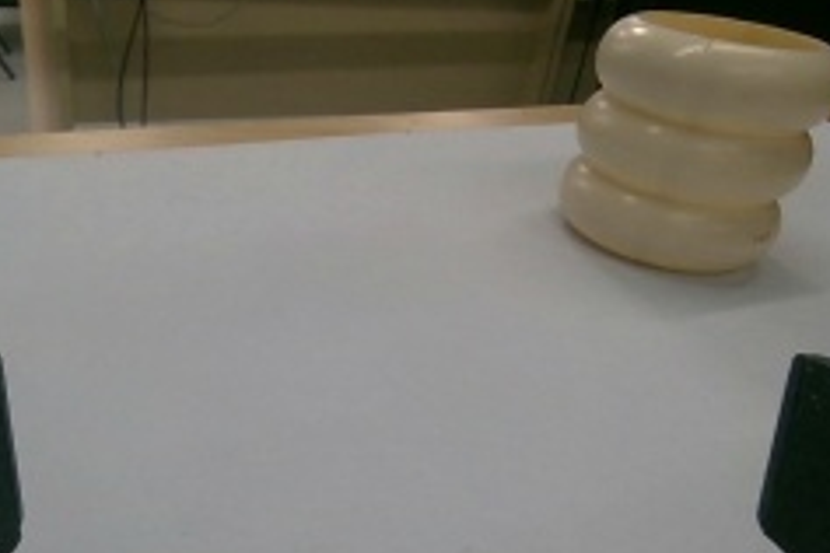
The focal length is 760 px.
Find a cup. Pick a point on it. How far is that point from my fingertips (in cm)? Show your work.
Where the fingertips would meet: at (376, 381), depth: about 11.2 cm
Cup: at (702, 141), depth: about 32.1 cm
Forward = object depth - fingertip depth = 32.1 - 11.2 = 20.9 cm
Right of the fingertips: about 15.8 cm
Down from the fingertips: about -9.8 cm
Total distance = sqrt(forward^2 + right^2 + down^2) = sqrt(20.9^2 + 15.8^2 + (-9.8)^2) = 28.0 cm
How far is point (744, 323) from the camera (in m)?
0.320
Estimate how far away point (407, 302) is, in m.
0.309
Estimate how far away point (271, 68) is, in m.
1.611
